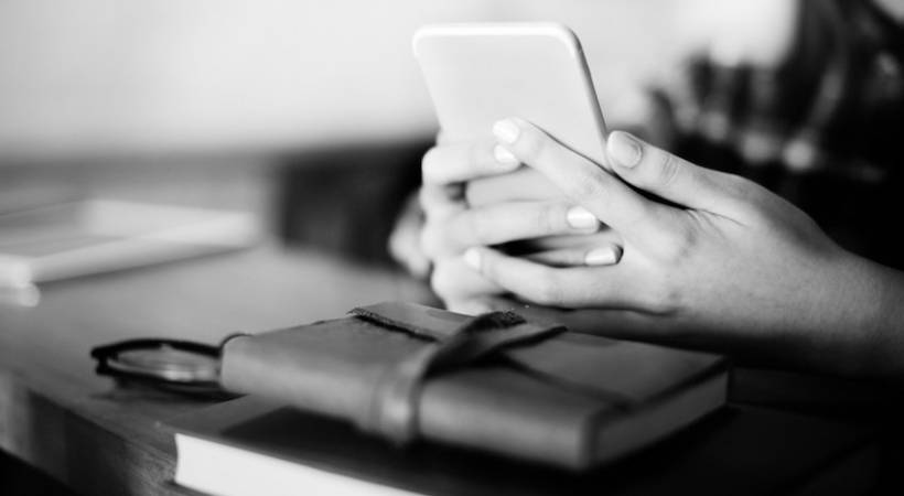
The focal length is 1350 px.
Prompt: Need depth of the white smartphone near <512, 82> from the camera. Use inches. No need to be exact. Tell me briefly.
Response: The z-distance from the camera to the white smartphone near <512, 82> is 22 inches.

